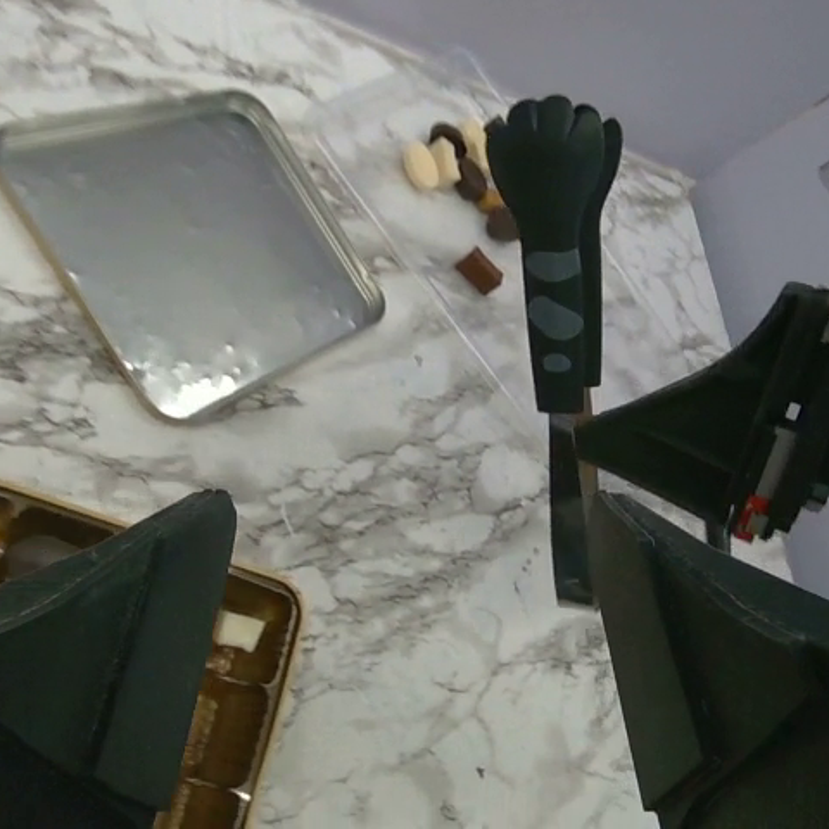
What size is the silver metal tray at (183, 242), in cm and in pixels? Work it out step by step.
Physical size ≈ 19.1 cm
Edge pixels: (109, 107), (273, 377)
Size in the image = √((273 - 109)² + (377 - 107)²) = 316 px
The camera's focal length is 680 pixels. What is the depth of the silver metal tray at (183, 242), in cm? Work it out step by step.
Distance = focal length · physical size / size in the image = 680 · 19.1 / 316 = 41.1 cm
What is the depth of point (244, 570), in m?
0.32
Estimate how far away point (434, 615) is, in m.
0.44
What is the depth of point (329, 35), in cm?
54.1
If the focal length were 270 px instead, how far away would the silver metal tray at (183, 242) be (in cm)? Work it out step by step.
Distance = focal length · physical size / size in the image = 270 · 19.1 / 316 = 16.3 cm
